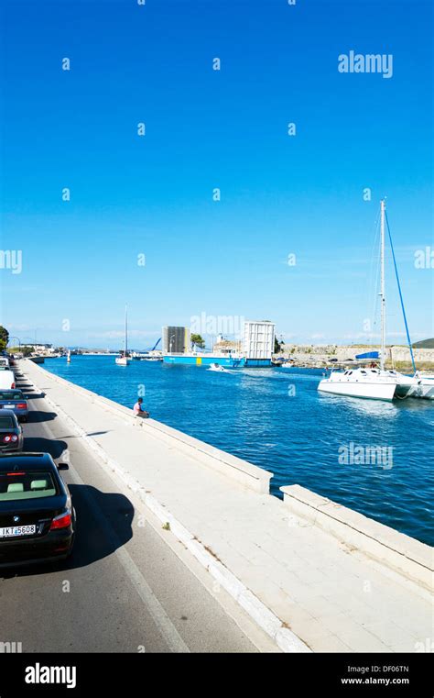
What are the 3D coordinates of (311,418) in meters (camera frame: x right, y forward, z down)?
(6.87, 31.50, 5.05)

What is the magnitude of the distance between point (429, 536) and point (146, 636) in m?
8.77

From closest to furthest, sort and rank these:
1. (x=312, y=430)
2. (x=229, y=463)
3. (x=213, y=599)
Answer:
(x=213, y=599), (x=229, y=463), (x=312, y=430)

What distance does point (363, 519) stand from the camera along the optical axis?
697 cm

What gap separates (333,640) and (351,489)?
10.8 m

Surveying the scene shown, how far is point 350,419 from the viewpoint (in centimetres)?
3259

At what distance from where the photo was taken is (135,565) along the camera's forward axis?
249 inches

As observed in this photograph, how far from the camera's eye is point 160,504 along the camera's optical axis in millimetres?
8344

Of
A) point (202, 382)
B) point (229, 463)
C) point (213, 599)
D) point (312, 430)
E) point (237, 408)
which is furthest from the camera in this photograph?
point (202, 382)

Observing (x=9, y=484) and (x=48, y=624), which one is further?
(x=9, y=484)

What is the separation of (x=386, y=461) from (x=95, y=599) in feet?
53.8

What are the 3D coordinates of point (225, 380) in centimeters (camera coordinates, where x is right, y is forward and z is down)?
(154, 7712, 553)

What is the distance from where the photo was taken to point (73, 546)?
6879mm

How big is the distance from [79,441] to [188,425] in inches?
479

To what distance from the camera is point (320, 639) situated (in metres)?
4.46

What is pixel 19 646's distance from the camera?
179 inches

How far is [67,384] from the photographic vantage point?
3644cm

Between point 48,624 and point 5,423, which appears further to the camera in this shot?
point 5,423

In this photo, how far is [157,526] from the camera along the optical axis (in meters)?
7.73

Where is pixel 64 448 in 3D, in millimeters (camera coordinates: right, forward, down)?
(-4940, 14070, 3234)

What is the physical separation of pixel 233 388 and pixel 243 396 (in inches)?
455

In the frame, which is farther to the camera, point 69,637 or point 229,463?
point 229,463

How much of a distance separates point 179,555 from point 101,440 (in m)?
8.59
